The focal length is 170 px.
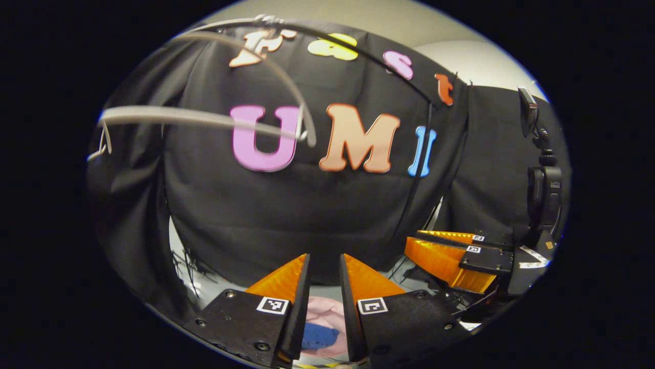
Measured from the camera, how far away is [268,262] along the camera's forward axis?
73.8 cm

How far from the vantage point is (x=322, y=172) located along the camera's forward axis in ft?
2.057

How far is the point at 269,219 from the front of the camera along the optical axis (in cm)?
64.7

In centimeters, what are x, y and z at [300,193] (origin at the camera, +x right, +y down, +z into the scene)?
(-11.1, 2.6, 63.8)

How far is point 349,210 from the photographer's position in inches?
28.42

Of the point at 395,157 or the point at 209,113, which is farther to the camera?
the point at 395,157

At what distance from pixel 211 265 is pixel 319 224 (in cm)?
76.3

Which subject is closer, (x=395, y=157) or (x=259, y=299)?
(x=259, y=299)

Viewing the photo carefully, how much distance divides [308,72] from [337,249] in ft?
3.097

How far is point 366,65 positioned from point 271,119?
0.487 meters

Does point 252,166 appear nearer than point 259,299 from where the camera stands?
No

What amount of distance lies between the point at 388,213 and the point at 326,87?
0.731 meters

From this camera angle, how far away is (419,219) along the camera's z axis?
78.5cm

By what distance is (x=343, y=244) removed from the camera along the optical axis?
31.51 inches

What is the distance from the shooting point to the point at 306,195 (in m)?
0.646

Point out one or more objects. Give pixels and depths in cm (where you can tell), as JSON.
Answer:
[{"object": "black cloth wall", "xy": [307, 216], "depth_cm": 68.2}, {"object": "separate black drape", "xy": [128, 205]}]

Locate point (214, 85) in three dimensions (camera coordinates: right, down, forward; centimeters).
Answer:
(-47.8, -48.2, 42.3)

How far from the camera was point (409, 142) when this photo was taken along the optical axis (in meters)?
0.661
